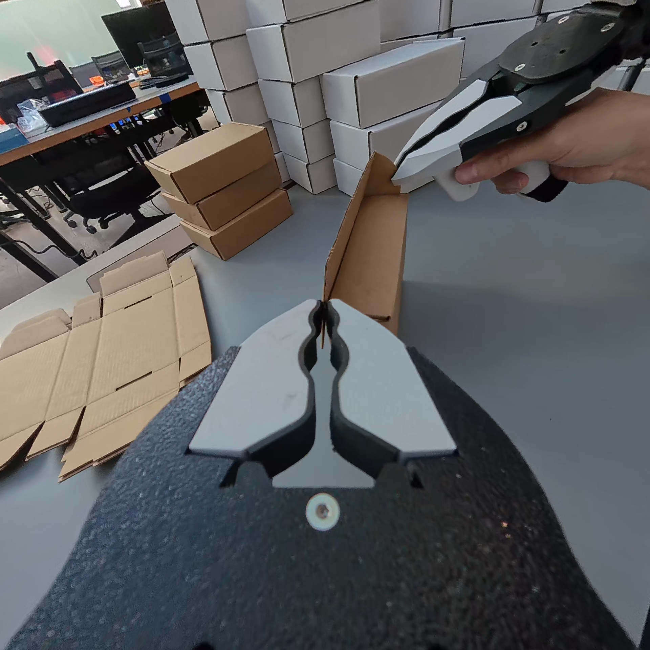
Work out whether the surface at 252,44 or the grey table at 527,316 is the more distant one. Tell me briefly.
The surface at 252,44, by depth.

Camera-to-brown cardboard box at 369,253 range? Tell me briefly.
Roughly 19.8 centimetres from the viewpoint.

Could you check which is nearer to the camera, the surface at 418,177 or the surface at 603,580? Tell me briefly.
the surface at 603,580

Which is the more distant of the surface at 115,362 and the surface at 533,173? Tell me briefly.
the surface at 115,362

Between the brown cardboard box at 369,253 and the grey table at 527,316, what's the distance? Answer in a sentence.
The distance is about 17.6 centimetres.

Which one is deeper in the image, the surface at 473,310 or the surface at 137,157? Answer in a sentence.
My answer is the surface at 137,157.

